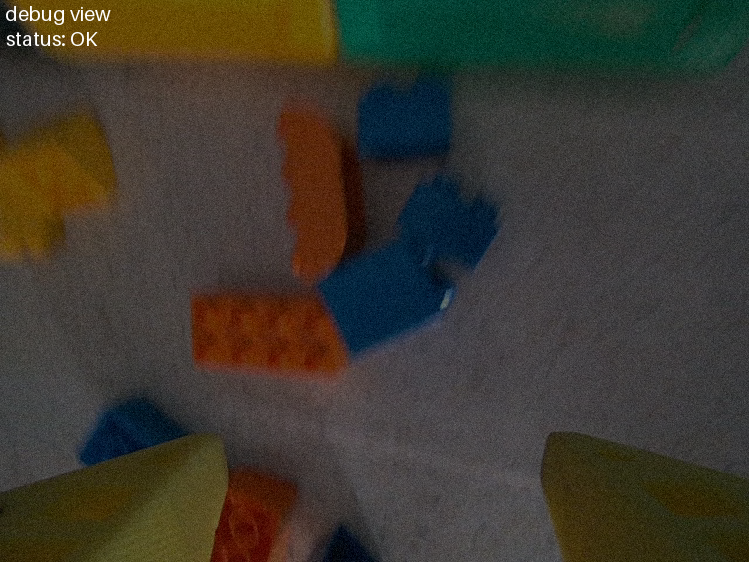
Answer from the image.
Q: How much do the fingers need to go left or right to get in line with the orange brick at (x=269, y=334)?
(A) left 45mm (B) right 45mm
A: A
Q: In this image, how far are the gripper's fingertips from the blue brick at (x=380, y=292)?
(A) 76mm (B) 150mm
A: A
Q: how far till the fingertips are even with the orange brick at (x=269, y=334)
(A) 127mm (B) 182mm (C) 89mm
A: C
